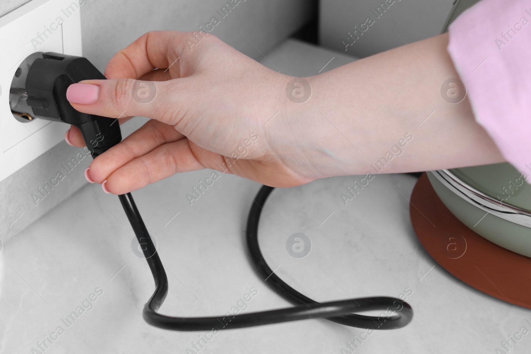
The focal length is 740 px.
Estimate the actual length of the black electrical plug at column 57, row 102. 5.9 centimeters
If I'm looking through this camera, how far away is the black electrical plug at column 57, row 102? 38.4 centimeters
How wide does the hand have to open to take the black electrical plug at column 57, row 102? 3.9 centimeters
